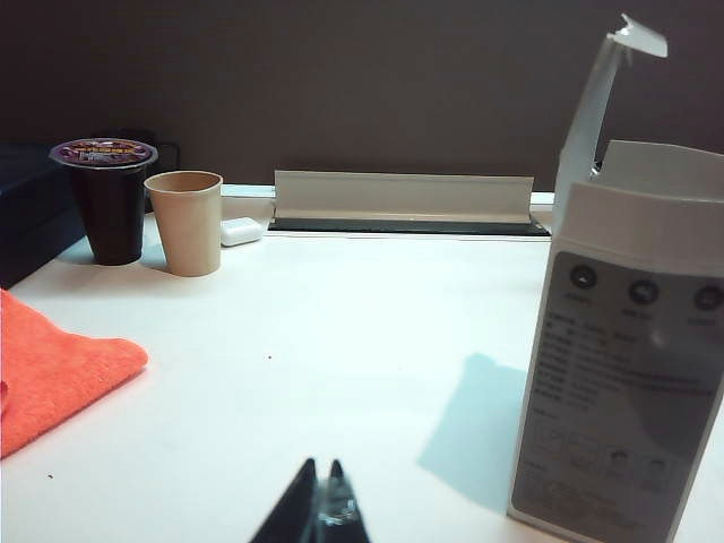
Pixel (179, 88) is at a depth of 68.9 cm.
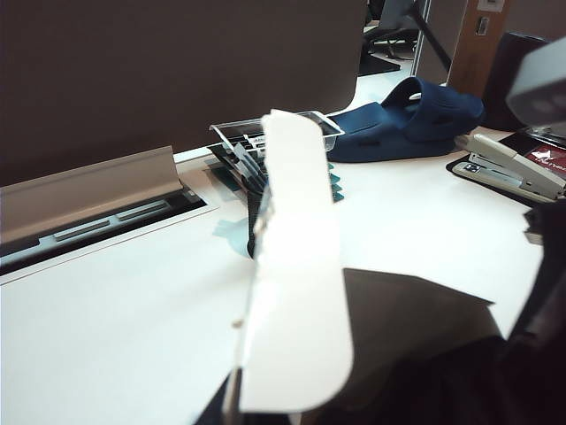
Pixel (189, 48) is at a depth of 57.1 cm.
